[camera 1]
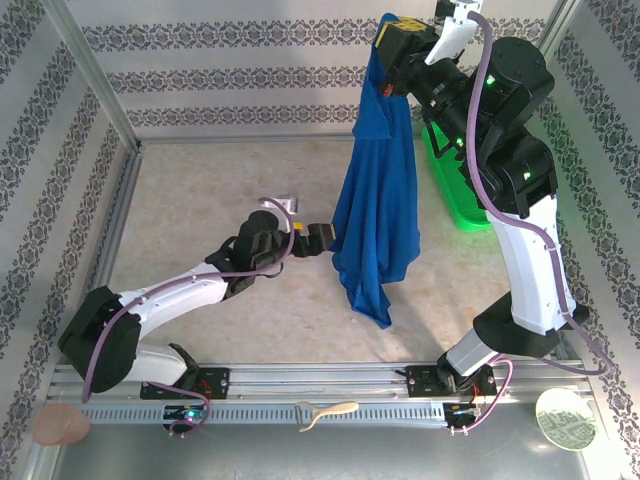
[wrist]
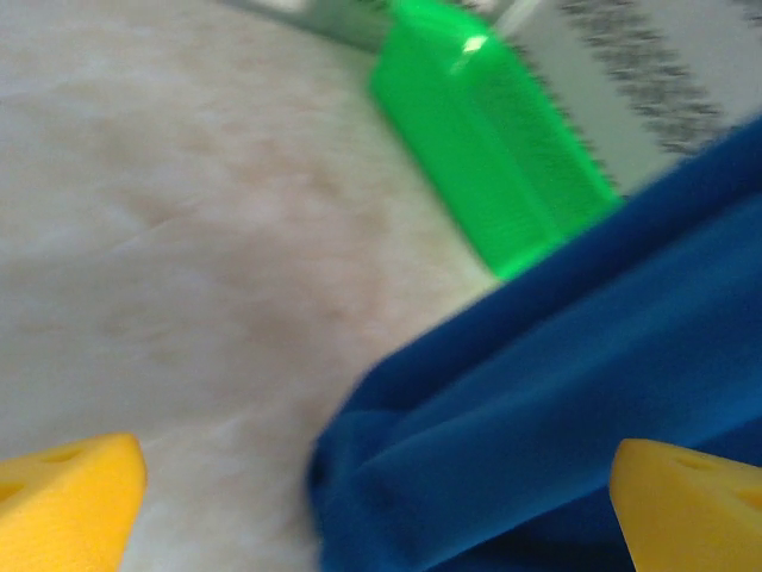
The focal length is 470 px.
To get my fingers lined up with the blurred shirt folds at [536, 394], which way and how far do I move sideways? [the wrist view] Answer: Right 44 millimeters.
